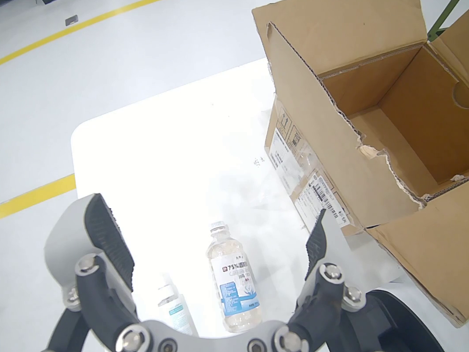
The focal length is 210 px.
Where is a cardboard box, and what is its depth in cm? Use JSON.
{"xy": [389, 117], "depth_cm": 45.6}
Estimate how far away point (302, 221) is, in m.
0.415
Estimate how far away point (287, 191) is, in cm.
42.8
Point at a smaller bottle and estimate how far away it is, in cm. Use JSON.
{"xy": [174, 312], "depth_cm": 35.1}
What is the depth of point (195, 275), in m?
0.400
